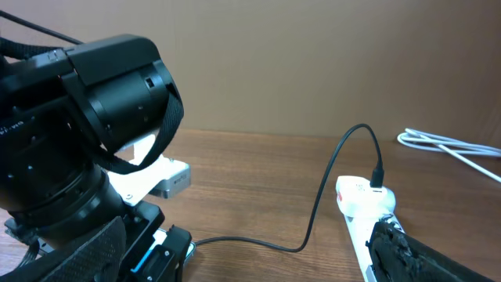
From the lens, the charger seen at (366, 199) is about 326 millimeters away.
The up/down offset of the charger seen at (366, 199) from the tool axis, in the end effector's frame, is 134 millimeters down.
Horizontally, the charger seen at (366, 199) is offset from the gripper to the right.
